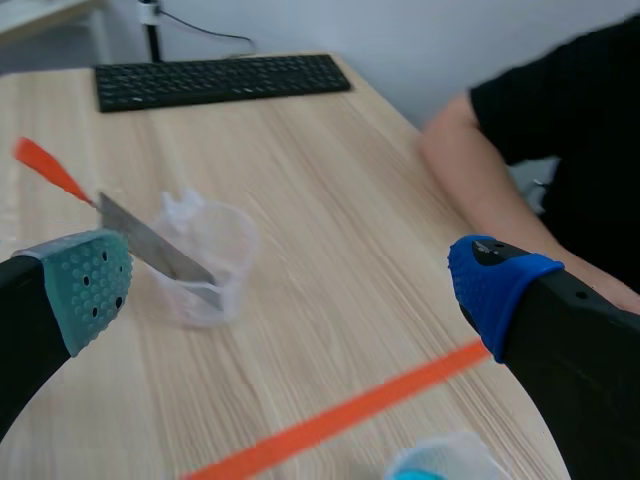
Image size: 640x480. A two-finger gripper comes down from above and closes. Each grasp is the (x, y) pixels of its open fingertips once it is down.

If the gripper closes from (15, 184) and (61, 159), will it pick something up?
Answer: Yes

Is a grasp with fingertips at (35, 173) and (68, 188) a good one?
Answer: No

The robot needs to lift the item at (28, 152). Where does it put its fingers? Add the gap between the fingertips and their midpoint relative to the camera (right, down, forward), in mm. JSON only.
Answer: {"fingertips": [[32, 192], [70, 169]], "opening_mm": 45, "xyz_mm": [-287, -60, 405]}

